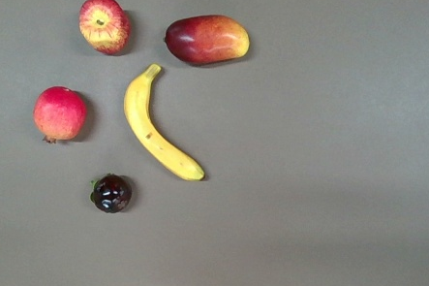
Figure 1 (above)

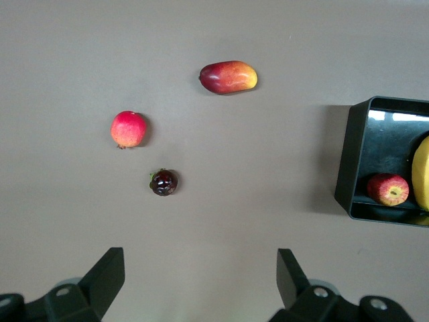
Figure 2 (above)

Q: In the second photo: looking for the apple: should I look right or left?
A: Right
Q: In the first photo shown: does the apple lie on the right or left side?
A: Left
